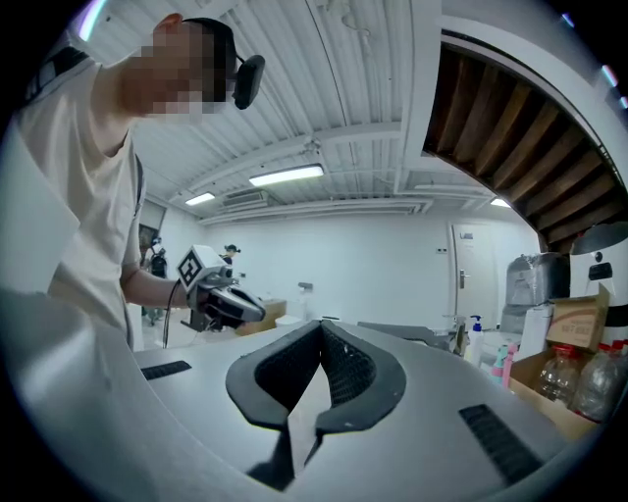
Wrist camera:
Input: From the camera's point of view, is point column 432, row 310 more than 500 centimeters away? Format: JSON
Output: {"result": false}
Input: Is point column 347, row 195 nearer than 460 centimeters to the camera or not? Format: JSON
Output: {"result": true}
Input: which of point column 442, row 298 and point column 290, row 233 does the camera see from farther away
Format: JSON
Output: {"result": "point column 290, row 233"}
